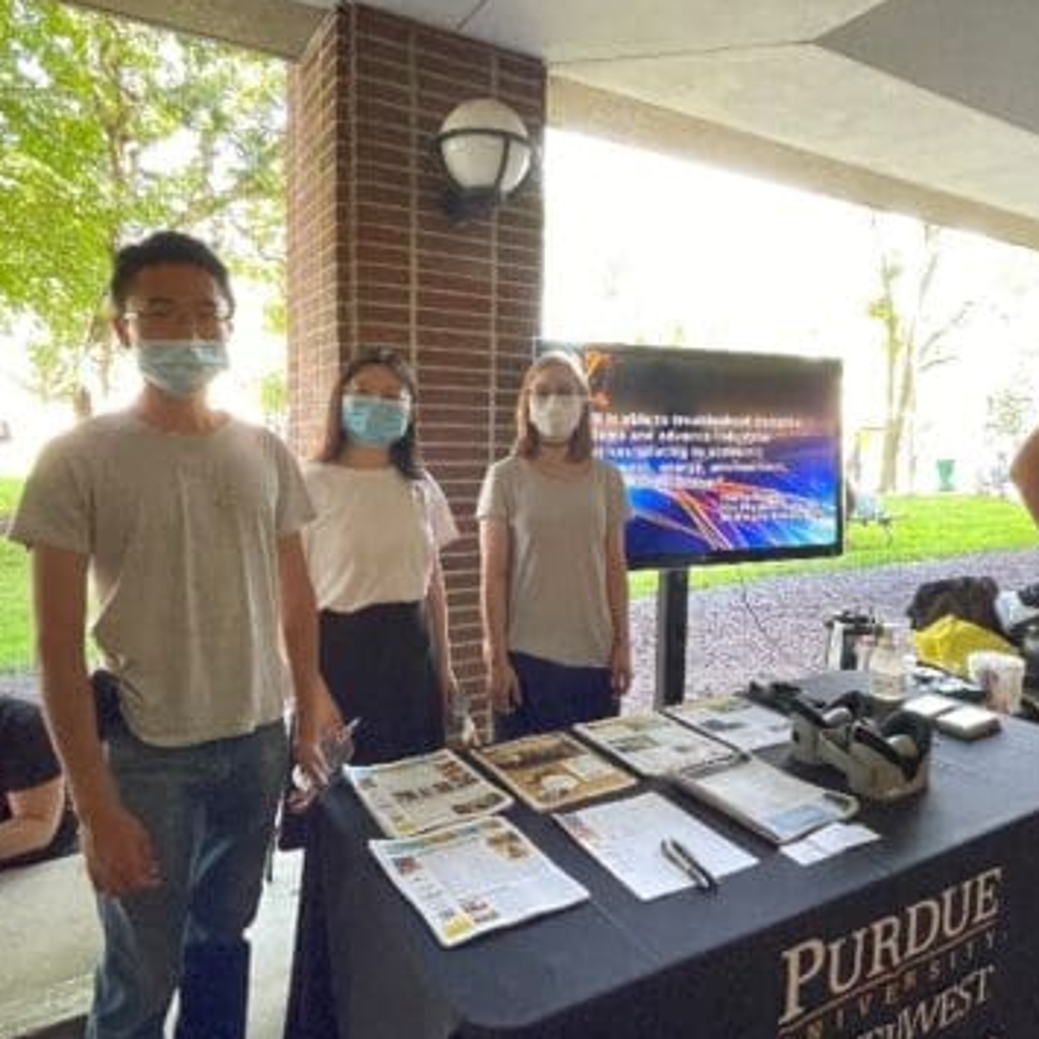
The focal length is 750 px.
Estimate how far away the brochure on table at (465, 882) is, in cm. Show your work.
Edge pixels: (369, 843), (588, 899)
Physical size ≈ 29.9 cm
Size in the image = √((588 − 369)² + (899 − 843)²) = 226 px
Distance = focal length × physical size / size in the image = 750 × 29.9 / 226 = 99.2 cm
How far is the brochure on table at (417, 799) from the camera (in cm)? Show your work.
Edge pixels: (343, 771), (512, 803)
Physical size ≈ 27.8 cm
Size in the image = √((512 − 343)² + (803 − 771)²) = 172 px
Distance = focal length × physical size / size in the image = 750 × 27.8 / 172 = 121.2 cm
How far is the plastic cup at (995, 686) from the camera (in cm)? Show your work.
Edge pixels: (997, 650), (997, 711)
Physical size ≈ 22.0 cm
Size in the image = 711 − 650 = 61 px
Distance = focal length × physical size / size in the image = 750 × 22.0 / 61 = 270.5 cm
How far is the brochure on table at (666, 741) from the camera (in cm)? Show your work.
Edge pixels: (575, 726), (737, 755)
Physical size ≈ 31.0 cm
Size in the image = √((737 − 575)² + (755 − 726)²) = 165 px
Distance = focal length × physical size / size in the image = 750 × 31.0 / 165 = 140.9 cm
